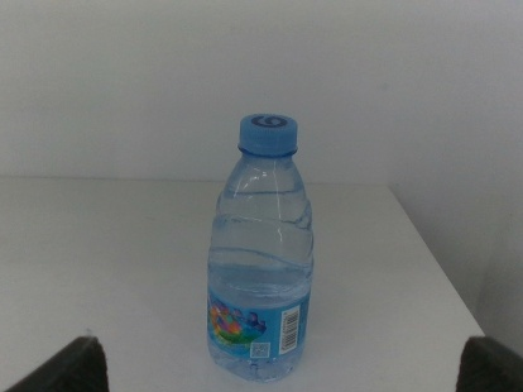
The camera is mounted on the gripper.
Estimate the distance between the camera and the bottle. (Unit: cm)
From the lens, the bottle is about 32.5 cm away.
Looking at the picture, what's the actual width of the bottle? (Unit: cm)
The bottle is approximately 6.1 cm in width.
